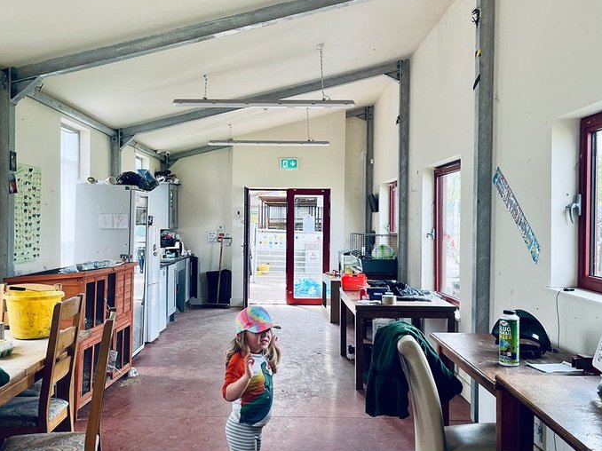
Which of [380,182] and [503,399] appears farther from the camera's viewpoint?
[380,182]

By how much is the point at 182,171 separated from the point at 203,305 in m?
2.45

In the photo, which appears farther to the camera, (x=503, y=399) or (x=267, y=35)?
(x=267, y=35)

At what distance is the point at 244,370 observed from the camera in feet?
7.38

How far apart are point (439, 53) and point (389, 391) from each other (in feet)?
12.1

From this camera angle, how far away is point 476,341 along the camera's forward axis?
3.08 metres

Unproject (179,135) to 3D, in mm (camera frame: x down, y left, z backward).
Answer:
(-1345, 1813, -7953)

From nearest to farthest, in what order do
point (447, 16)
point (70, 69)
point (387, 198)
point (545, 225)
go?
1. point (545, 225)
2. point (70, 69)
3. point (447, 16)
4. point (387, 198)

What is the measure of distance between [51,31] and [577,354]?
12.4ft

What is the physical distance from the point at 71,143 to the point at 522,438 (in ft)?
17.1

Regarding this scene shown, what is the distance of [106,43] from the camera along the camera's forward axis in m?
4.05

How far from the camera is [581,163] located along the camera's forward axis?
306cm

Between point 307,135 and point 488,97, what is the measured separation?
5.48m

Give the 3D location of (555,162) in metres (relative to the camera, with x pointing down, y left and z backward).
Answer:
(-0.35, -1.42, -3.06)

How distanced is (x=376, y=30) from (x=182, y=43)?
212 cm

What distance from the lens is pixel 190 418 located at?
3.87 meters

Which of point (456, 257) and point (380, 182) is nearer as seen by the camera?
point (456, 257)

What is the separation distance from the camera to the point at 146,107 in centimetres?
604

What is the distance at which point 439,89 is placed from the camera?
521 cm

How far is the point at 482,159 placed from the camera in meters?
3.90

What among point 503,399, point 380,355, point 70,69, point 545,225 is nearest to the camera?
point 503,399

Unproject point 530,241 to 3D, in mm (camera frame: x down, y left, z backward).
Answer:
(102, -1399, -3313)

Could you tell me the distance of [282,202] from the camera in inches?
487
